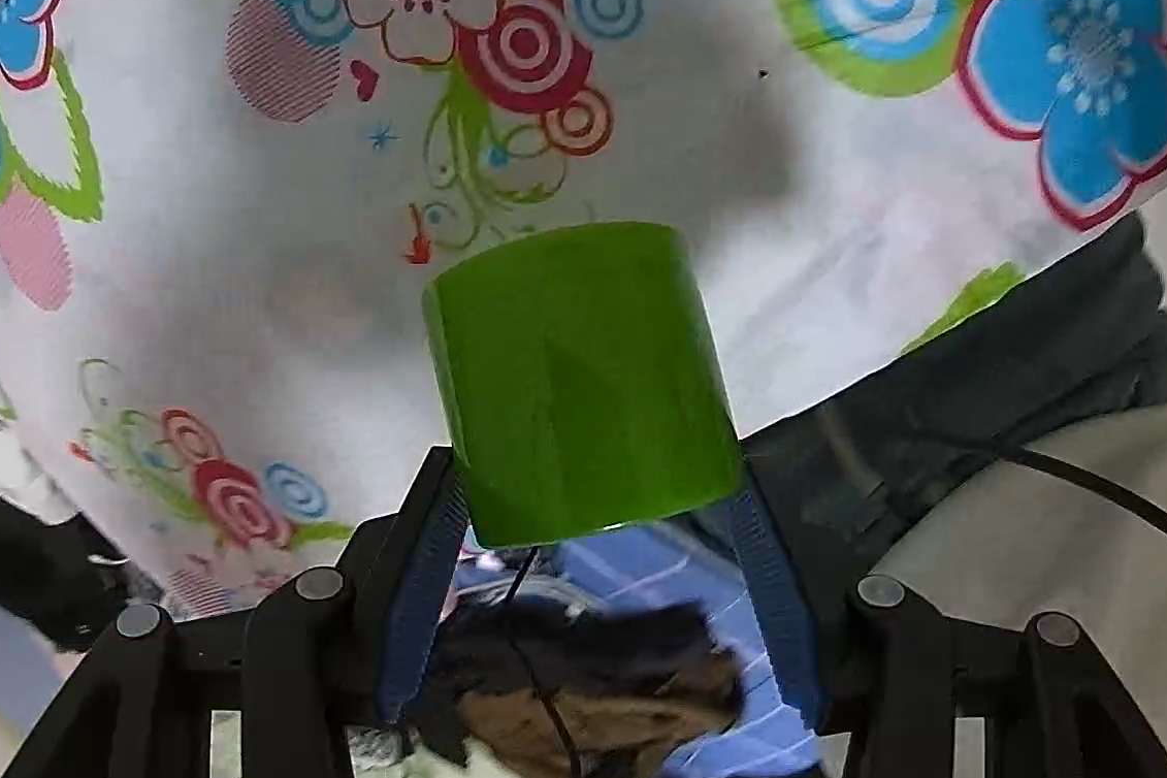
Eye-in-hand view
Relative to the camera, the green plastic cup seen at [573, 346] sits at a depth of 9.2 cm.
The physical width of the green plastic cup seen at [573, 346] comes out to 4.6 cm.
